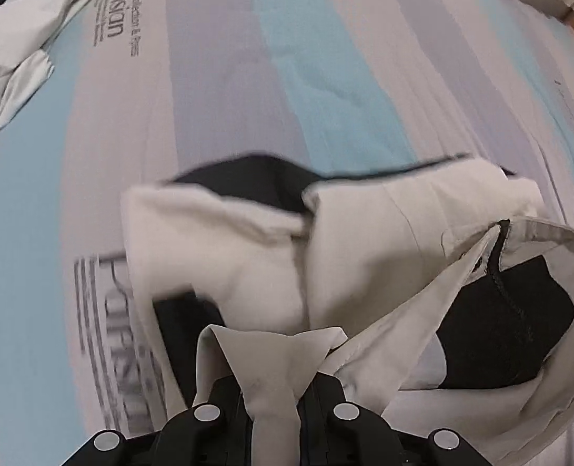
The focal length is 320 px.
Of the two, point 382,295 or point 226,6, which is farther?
point 226,6

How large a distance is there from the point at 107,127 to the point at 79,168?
6.4cm

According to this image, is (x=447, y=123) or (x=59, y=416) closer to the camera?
(x=59, y=416)

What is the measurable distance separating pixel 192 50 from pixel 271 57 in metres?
0.114

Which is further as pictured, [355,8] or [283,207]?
[355,8]

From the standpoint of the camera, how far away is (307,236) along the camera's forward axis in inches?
11.15

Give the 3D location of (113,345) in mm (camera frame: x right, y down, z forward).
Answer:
(-165, 102, 262)

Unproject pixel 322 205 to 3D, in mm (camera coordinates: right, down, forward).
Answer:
(28, -22, 254)

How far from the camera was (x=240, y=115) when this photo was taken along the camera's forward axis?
1.223 feet

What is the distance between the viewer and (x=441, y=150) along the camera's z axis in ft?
1.312

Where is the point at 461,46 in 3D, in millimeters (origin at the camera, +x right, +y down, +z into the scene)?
(348, -388, 504)

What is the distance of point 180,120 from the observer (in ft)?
1.184

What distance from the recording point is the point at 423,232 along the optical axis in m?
0.262

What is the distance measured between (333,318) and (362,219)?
8.3 cm

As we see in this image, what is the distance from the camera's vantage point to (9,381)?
22.6 centimetres

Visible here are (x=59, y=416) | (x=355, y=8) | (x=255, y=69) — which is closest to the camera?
(x=59, y=416)

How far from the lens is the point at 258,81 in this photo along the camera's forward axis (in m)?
0.395

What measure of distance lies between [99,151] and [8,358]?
26.3cm

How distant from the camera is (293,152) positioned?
363 mm

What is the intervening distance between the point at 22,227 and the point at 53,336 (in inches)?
5.52

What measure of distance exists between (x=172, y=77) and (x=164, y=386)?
14.78 inches

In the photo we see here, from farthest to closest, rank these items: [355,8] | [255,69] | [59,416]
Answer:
1. [355,8]
2. [255,69]
3. [59,416]

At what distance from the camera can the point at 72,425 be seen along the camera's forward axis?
0.223 metres
